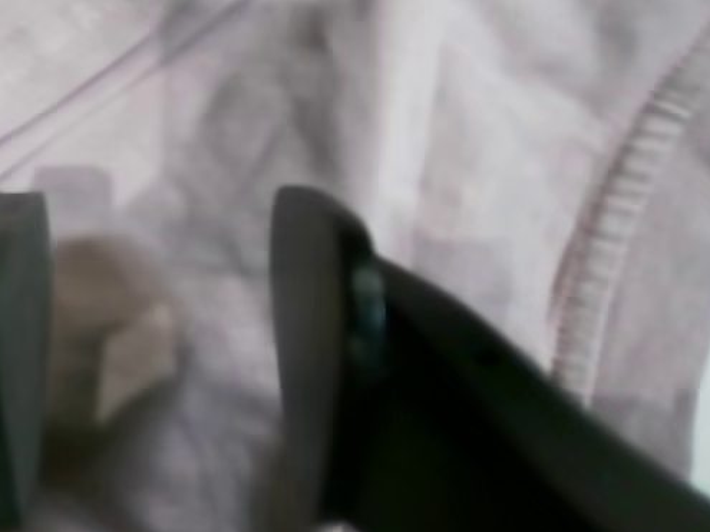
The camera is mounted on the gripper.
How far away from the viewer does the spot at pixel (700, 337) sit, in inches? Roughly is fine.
7 in.
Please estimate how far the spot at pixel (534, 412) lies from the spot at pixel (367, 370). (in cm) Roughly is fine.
2 cm.
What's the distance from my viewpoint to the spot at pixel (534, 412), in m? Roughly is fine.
0.08 m.
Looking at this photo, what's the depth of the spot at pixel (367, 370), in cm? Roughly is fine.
9 cm.
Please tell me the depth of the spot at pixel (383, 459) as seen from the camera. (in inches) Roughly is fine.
4 in.
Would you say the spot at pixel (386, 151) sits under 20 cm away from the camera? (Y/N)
Y.
